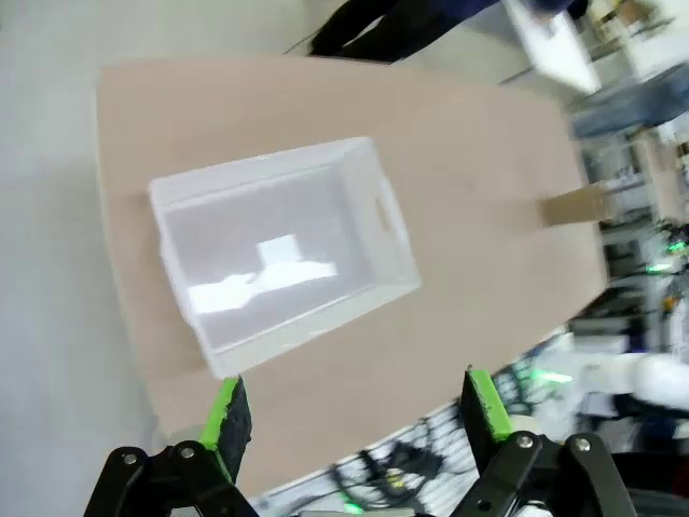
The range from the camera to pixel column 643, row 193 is 279.3 cm.
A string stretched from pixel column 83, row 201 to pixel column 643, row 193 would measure 399.0 cm.
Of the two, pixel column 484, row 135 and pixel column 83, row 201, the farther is pixel column 83, row 201.
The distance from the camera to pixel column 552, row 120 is 92.6 cm.
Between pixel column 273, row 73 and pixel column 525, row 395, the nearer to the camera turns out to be pixel column 273, row 73.
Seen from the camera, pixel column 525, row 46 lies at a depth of 104.9 cm.
